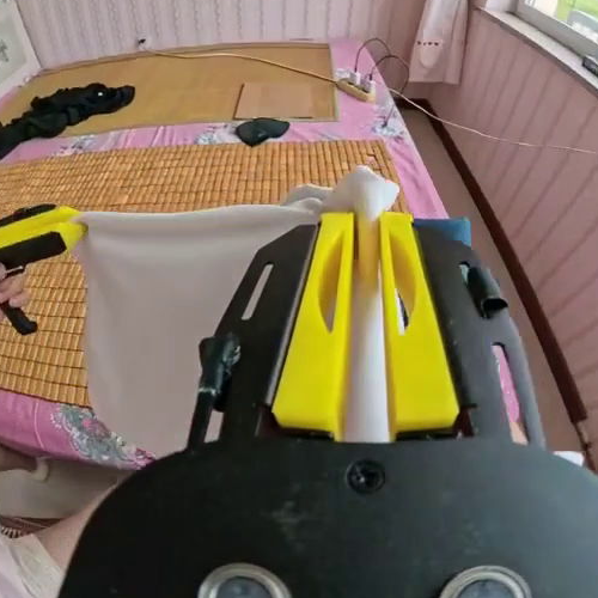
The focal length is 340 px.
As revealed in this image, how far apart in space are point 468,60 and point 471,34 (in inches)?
5.68

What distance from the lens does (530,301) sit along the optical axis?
1.19 m

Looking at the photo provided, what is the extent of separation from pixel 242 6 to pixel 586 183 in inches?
74.41

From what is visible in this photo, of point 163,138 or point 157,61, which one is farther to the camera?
point 157,61

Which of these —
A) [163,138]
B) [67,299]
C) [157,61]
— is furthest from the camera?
[157,61]

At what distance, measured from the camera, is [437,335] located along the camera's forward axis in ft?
0.24

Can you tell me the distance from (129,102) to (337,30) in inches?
48.16

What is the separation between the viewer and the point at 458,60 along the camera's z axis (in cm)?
132.9

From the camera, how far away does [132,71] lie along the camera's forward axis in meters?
1.42

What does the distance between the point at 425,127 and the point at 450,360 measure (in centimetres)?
219.4

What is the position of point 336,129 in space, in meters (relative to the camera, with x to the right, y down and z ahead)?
(0.119, -0.581, 1.062)

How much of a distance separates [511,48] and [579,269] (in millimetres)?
946

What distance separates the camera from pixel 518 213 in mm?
1188

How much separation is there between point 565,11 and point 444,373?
1.61m

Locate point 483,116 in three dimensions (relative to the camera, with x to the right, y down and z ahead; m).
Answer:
(0.875, -0.845, 1.276)

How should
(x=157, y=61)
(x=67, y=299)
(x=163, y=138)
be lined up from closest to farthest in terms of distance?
(x=67, y=299)
(x=163, y=138)
(x=157, y=61)

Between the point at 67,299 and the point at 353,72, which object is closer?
the point at 67,299

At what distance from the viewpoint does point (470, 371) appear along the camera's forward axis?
0.07 m

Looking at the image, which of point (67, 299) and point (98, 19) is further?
point (98, 19)

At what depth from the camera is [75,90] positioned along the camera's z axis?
1.22m

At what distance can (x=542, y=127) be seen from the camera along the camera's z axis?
90.2cm

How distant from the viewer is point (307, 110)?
3.735ft

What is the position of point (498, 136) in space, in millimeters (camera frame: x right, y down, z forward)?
(892, -701, 1211)
